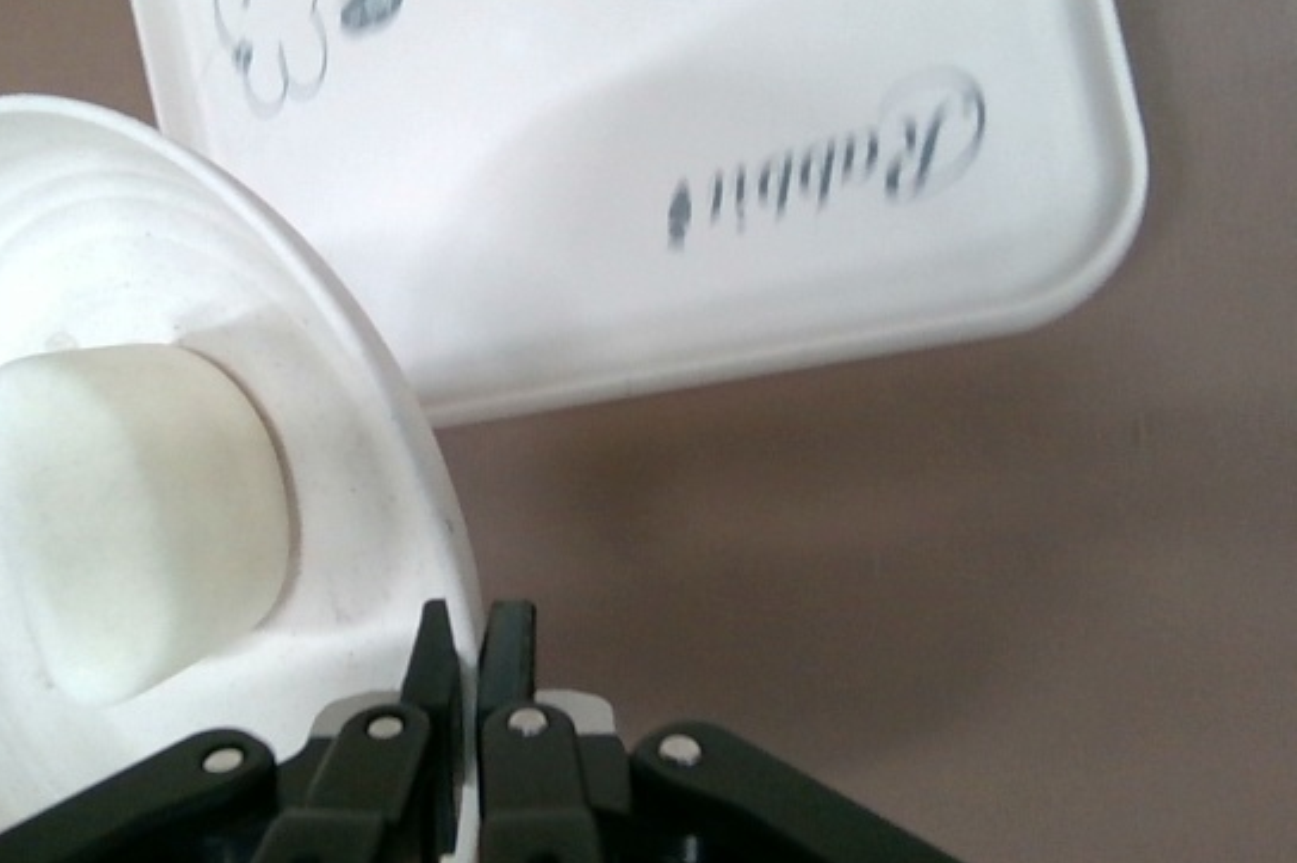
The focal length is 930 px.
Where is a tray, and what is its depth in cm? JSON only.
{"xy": [654, 51], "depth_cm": 25.9}
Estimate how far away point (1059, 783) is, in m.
0.230
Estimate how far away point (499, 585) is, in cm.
31.1
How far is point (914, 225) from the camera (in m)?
0.230
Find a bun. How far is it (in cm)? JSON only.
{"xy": [132, 513], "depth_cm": 14.9}
